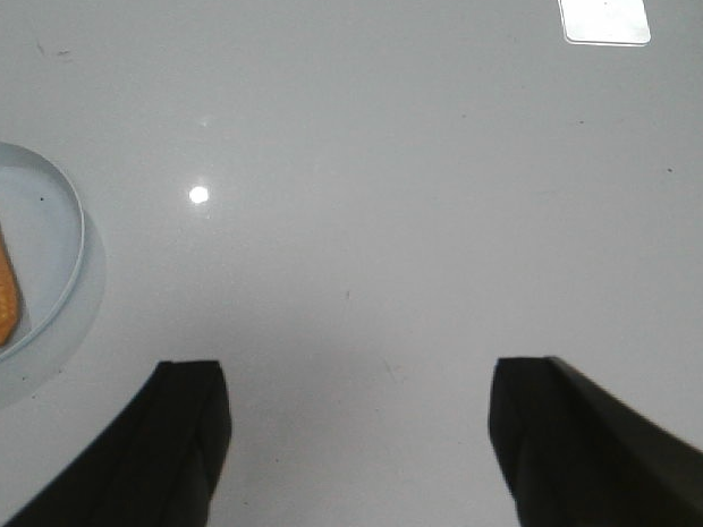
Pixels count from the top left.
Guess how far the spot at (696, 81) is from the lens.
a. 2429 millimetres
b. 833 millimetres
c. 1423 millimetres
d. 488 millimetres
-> d
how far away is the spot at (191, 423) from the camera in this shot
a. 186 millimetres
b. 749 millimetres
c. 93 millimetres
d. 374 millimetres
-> c
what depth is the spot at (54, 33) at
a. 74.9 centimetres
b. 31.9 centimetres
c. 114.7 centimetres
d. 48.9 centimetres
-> d
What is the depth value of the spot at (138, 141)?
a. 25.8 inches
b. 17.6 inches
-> b
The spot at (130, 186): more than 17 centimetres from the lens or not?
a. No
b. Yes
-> b
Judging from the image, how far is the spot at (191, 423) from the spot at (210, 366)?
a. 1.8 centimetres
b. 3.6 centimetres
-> a
